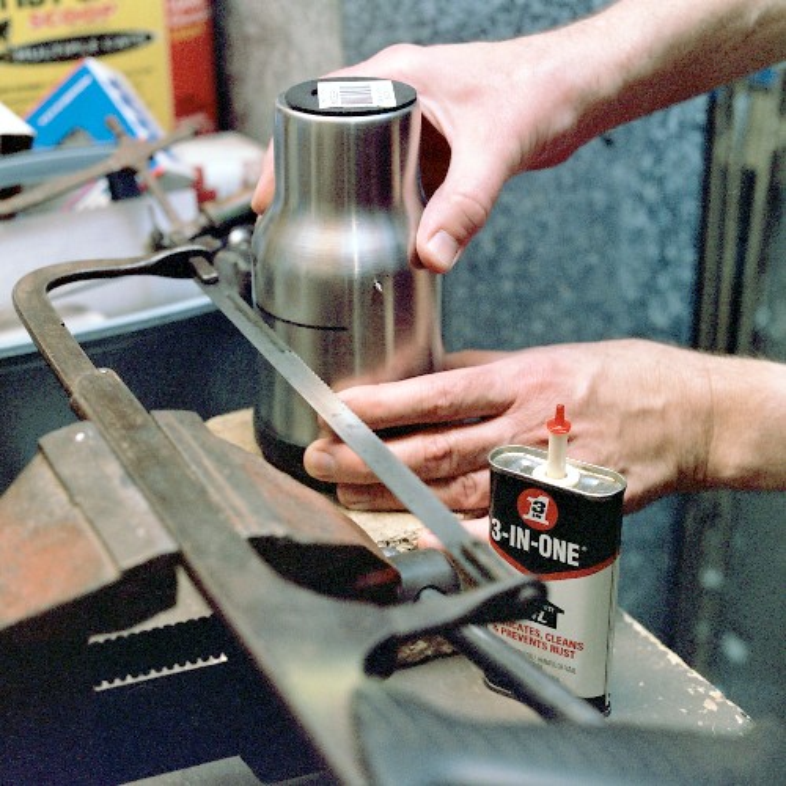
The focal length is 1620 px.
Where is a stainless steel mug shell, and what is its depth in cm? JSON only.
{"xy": [343, 252], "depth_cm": 70.7}
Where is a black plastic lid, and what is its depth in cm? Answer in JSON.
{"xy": [351, 109], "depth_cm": 69.3}
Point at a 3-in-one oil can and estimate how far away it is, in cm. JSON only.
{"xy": [561, 558], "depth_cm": 69.7}
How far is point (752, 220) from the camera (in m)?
1.041
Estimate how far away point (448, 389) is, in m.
0.745
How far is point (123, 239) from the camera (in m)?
0.910
